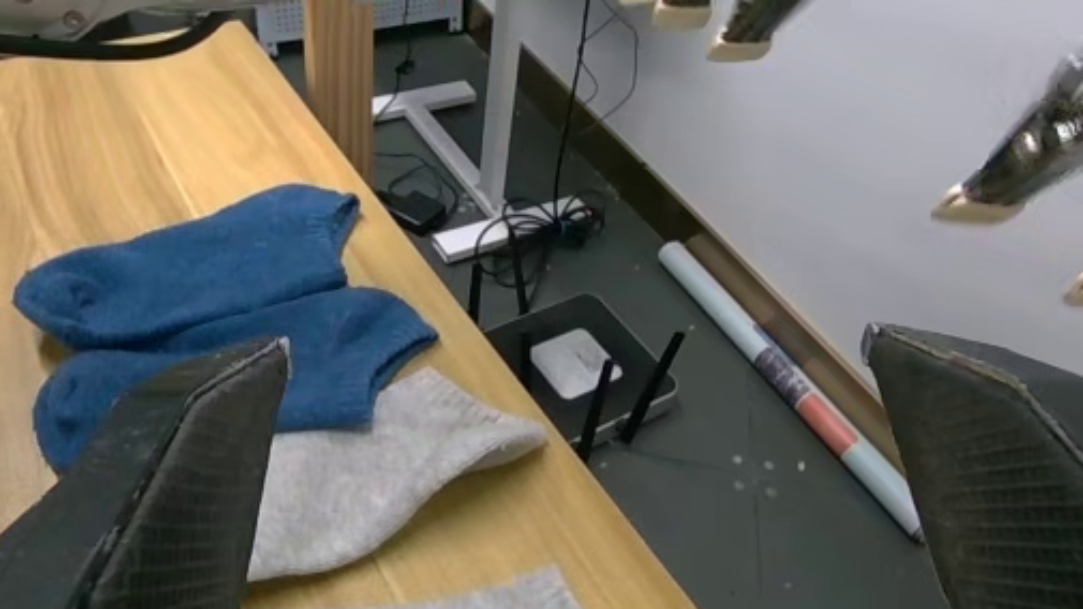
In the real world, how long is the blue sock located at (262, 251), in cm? 17.5
